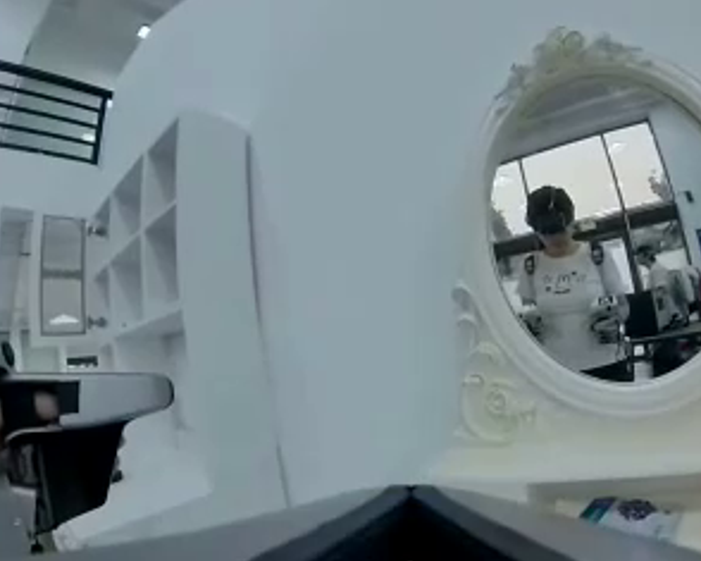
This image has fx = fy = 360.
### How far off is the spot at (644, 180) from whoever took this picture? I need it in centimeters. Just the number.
49.6

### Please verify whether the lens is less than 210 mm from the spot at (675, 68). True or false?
False

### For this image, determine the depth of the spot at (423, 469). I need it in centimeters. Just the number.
74.3

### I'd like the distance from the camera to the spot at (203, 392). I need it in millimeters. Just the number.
953

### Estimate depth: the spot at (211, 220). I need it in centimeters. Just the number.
109.7

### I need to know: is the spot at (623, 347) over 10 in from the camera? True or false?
True

